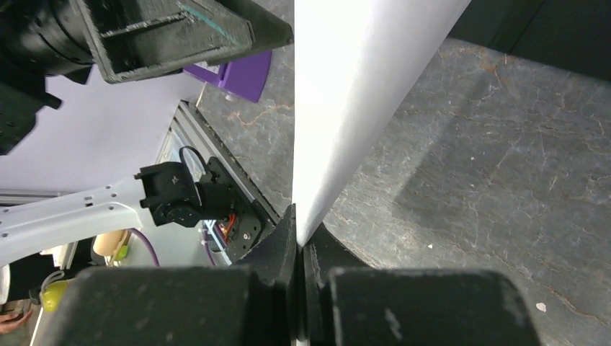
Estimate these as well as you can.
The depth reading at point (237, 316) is 0.031 m.
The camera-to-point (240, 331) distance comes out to 0.031 m.
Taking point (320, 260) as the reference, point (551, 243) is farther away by 0.173 m.
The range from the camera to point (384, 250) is 0.352 m.
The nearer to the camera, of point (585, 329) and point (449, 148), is point (585, 329).
